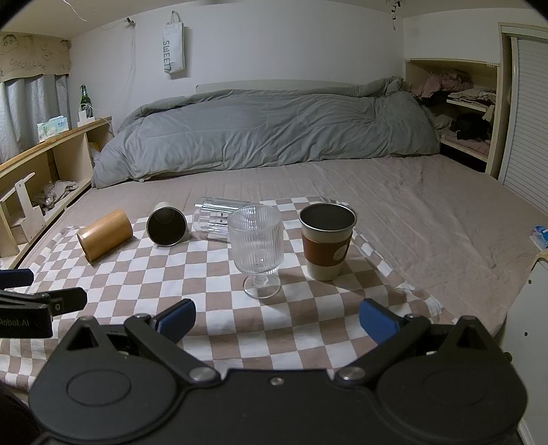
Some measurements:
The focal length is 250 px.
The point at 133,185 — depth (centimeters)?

100.2 cm

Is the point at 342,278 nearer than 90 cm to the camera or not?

yes

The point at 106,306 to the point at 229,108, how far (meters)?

1.130 m

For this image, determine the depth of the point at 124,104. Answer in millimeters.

1175 mm

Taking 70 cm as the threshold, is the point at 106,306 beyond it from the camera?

no

